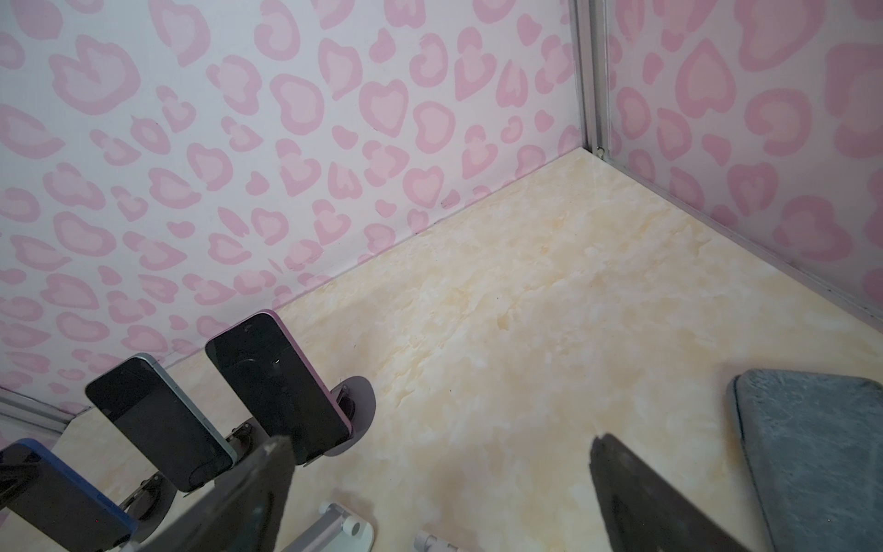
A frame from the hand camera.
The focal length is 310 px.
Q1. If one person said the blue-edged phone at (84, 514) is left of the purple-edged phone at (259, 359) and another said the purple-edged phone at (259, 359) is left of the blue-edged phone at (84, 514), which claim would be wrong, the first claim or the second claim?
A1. The second claim.

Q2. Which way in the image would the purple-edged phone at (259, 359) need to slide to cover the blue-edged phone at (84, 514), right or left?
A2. Left.

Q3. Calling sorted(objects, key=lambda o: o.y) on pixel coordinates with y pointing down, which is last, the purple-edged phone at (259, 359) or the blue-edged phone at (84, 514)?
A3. The blue-edged phone.

